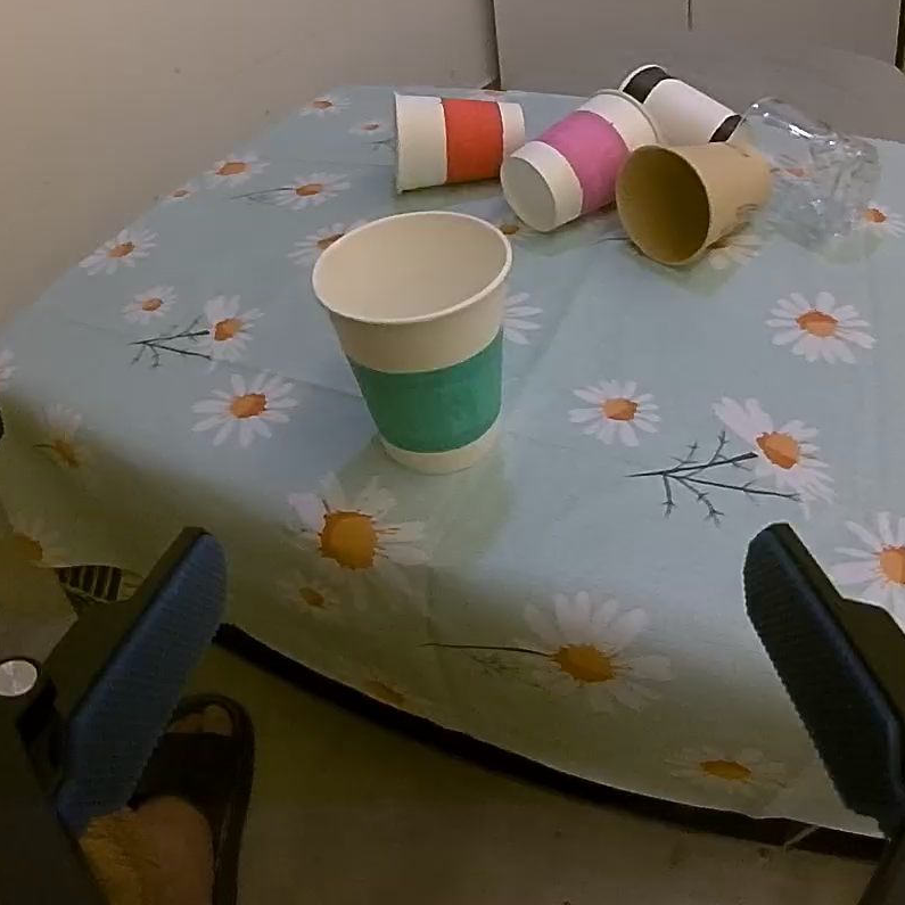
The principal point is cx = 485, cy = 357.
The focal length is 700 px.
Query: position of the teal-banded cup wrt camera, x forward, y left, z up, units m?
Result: (0.280, 0.028, 0.024)
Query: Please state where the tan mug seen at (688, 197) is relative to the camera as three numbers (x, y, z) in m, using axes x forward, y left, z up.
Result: (0.395, -0.124, 0.090)
